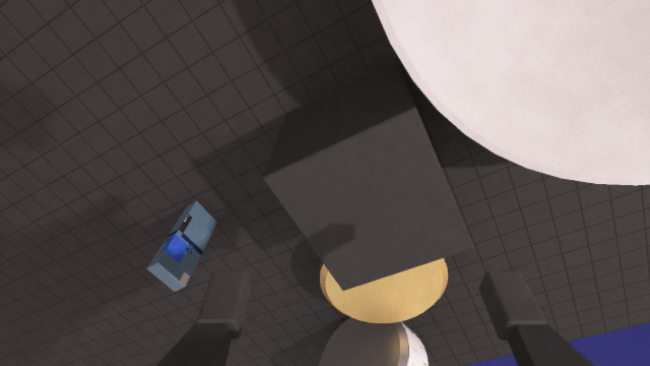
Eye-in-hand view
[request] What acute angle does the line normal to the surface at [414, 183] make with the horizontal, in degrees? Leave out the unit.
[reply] 90
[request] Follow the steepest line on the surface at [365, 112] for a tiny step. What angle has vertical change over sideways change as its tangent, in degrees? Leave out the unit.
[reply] 90
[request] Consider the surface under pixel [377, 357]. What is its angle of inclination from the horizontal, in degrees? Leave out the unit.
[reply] 90
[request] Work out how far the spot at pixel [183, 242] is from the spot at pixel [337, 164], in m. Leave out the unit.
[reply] 0.128
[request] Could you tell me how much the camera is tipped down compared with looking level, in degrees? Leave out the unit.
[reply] 58
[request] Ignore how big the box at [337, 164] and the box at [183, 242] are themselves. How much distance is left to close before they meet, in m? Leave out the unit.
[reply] 0.087
